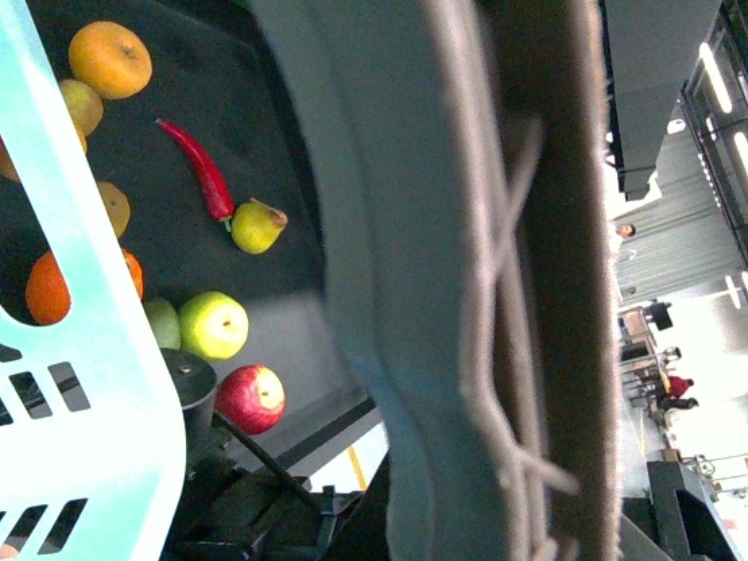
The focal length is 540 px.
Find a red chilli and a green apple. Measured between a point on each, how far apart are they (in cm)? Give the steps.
Red chilli: pixel (198, 167), depth ≈ 70.8 cm
Green apple: pixel (216, 325), depth ≈ 59.2 cm
Offset across the image ≈ 20.8 cm
Depth offset = 70.8 - 59.2 = 11.6 cm
Total distance = sqrt(offset across the image^2 + depth offset^2) = sqrt(20.8^2 + 11.6^2) = 23.8 cm
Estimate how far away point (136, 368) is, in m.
0.211
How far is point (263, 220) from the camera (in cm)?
72.7
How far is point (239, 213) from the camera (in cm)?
73.1
